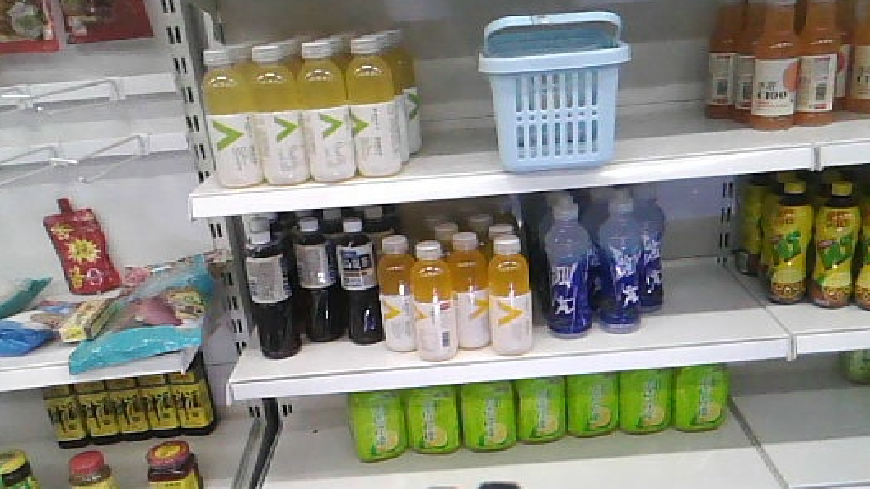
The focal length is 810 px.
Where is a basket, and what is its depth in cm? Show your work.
Location: (551, 99)
Edge pixels: (491, 95), (618, 88)
Span in the image = √((618 − 491)² + (95 − 88)²) = 127 px
Actual span ≈ 16.7 cm
Distance = focal length × actual span ÷ span in the image = 810 × 16.7 ÷ 127 = 106.5 cm
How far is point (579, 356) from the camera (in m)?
1.283
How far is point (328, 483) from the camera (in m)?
1.451
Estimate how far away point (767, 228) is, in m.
1.398
